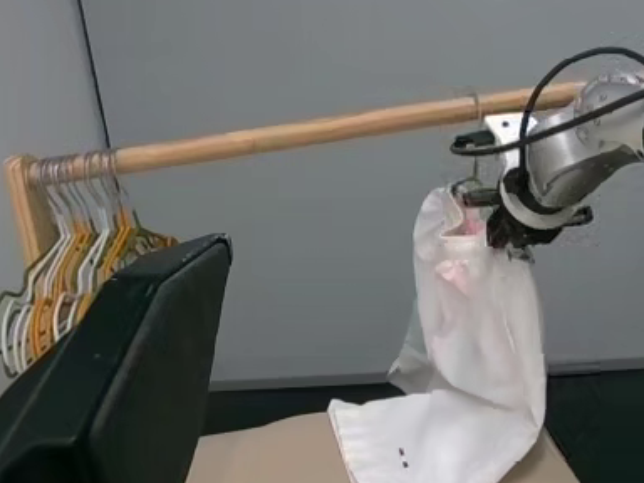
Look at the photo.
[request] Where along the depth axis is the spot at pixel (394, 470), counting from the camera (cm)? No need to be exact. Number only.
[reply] 59
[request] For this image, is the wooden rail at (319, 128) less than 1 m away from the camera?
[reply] Yes.
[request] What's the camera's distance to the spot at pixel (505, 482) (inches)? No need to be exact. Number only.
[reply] 21
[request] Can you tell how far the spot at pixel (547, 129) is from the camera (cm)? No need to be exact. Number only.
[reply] 50
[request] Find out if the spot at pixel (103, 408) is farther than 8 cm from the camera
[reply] No.
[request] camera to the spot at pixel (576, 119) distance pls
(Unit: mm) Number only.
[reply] 468
